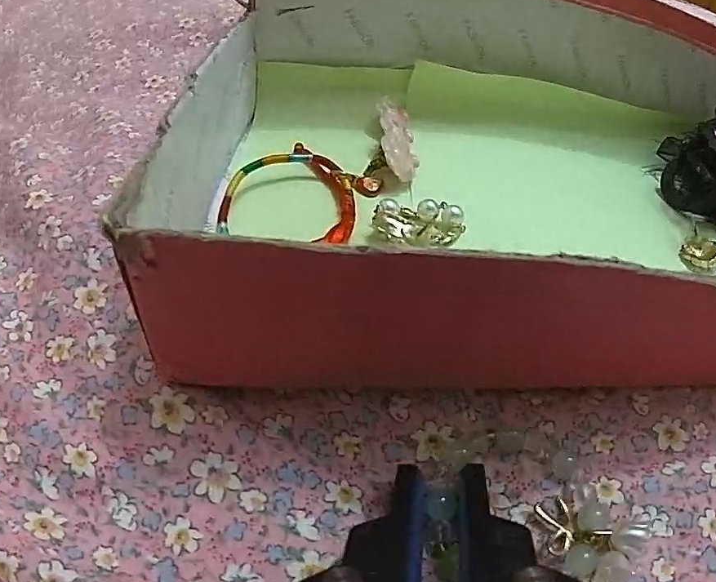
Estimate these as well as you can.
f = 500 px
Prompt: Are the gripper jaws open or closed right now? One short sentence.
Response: The jaws are slightly open, with a narrow gap between them.

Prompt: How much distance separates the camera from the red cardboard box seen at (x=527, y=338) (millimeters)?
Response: Judging by eye, the red cardboard box seen at (x=527, y=338) is 103 mm from the camera.

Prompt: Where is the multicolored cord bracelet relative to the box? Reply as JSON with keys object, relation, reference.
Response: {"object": "multicolored cord bracelet", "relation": "in", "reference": "red box"}

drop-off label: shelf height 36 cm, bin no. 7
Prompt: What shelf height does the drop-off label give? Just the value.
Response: 36 cm

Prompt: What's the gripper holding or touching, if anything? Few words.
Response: Looks like a pale green beaded bracelet

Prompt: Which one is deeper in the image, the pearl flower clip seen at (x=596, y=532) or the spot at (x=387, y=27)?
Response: When the spot at (x=387, y=27) and the pearl flower clip seen at (x=596, y=532) are compared by camera distance, the farther is the spot at (x=387, y=27).

